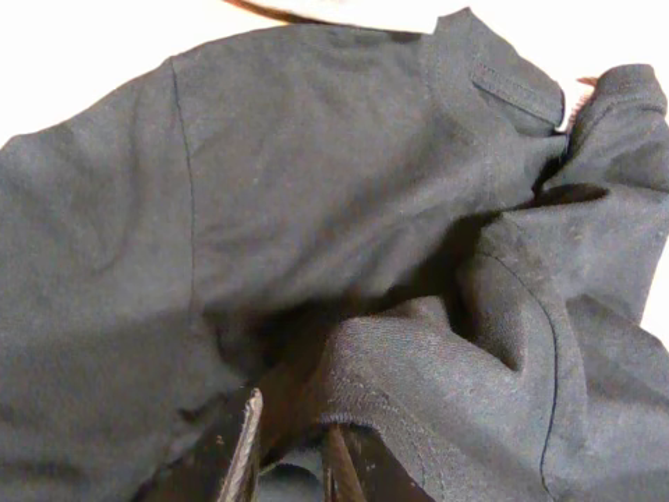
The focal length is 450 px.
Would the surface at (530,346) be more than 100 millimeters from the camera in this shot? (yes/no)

Yes

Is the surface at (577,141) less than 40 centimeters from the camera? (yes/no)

Yes

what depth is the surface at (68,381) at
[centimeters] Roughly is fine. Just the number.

18

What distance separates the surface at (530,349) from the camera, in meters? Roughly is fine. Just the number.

0.19

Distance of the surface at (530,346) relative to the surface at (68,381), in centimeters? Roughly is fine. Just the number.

19

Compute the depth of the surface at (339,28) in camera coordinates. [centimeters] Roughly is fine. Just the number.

22

